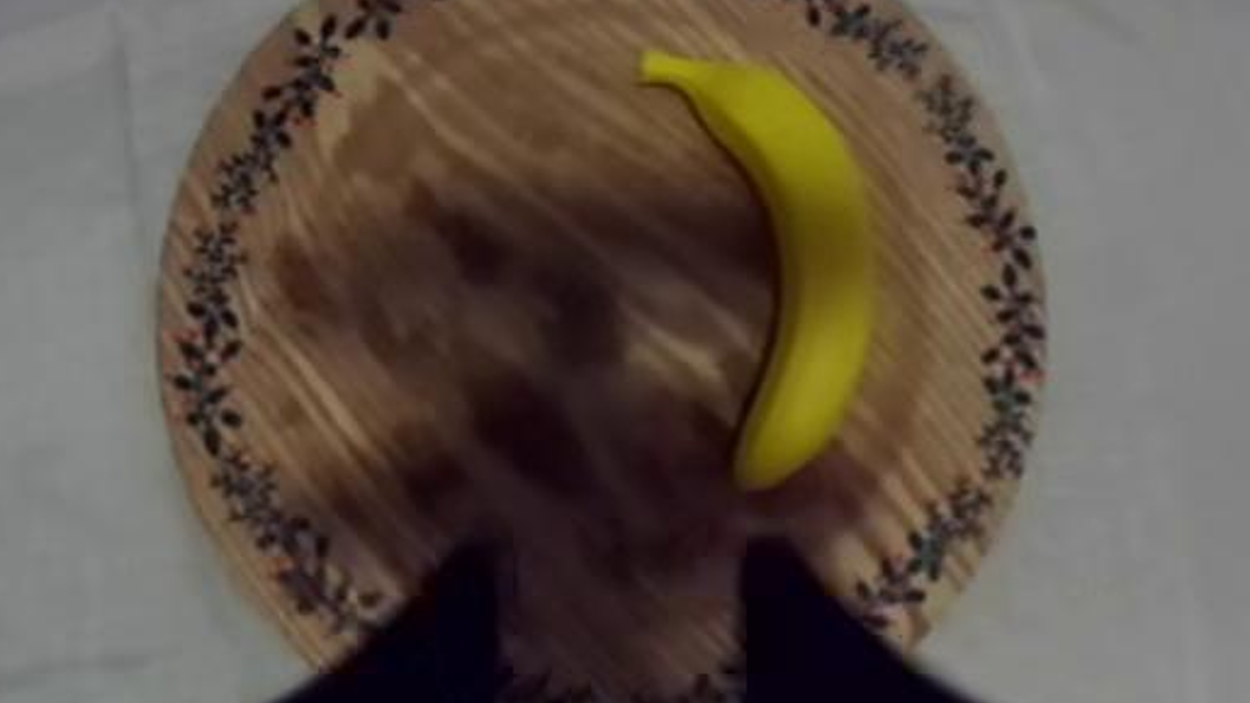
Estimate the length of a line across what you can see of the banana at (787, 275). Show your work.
True size ≈ 12.6 cm
Endpoints: (738, 61), (827, 443)
Apparent size = √((827 - 738)² + (443 - 61)²) = 392 px
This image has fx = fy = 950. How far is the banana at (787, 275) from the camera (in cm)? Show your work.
Depth = focal length · true size / apparent size = 950 · 12.6 / 392 = 30.5 cm
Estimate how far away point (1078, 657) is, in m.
0.318
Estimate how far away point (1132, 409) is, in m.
0.330
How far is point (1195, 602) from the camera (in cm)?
32.7
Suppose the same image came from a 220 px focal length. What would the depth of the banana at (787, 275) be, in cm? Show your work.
Depth = focal length · true size / apparent size = 220 · 12.6 / 392 = 7.1 cm
